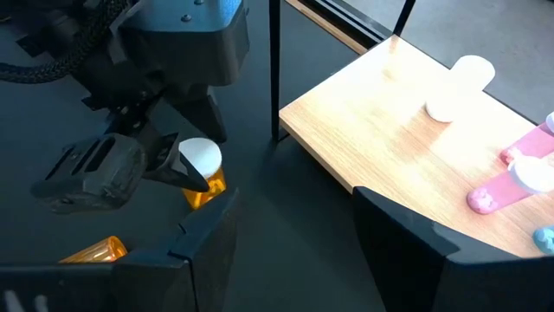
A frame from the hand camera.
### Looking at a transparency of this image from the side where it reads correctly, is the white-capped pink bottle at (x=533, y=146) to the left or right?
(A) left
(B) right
B

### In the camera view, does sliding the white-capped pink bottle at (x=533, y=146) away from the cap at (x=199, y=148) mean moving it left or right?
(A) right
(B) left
A

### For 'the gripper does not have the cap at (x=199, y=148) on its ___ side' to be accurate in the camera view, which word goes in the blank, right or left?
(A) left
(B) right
B

